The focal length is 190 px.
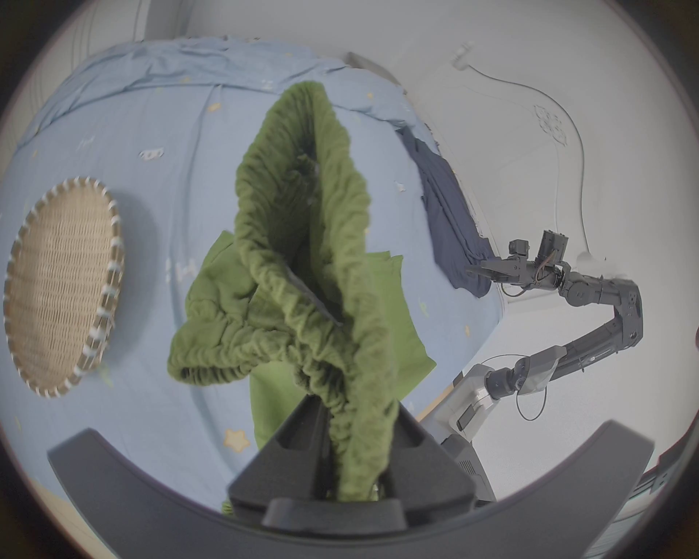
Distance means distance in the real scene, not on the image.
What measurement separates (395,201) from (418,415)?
523 millimetres

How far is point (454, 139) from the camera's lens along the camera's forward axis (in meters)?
0.795

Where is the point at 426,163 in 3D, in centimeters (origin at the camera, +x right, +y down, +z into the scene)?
(31.1, -46.8, 65.1)

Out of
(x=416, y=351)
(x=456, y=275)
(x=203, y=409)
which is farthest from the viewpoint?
(x=456, y=275)

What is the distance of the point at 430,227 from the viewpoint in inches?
21.10

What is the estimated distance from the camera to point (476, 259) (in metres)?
0.650

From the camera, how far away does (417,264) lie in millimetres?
457

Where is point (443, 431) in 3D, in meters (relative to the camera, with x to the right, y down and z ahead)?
(0.204, 0.327, 0.312)

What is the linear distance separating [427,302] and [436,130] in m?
1.063

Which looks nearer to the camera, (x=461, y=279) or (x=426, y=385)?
(x=426, y=385)

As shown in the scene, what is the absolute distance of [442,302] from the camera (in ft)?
1.557

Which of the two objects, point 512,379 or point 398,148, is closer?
point 512,379

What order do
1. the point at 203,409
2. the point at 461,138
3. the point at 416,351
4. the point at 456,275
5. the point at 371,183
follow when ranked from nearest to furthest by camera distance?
the point at 203,409 → the point at 416,351 → the point at 371,183 → the point at 456,275 → the point at 461,138

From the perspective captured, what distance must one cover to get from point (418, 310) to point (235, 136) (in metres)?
0.549

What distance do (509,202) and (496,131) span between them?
1.183ft

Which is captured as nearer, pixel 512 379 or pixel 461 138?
pixel 512 379

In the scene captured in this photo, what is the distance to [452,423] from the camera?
1.153ft

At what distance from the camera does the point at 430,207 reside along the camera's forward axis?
0.559 meters

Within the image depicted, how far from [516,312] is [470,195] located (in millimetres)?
623

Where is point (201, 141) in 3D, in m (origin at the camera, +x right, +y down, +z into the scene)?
(-0.283, -0.267, 0.251)

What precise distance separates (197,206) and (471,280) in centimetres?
75.1

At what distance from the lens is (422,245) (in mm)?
488

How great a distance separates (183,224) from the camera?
0.218m
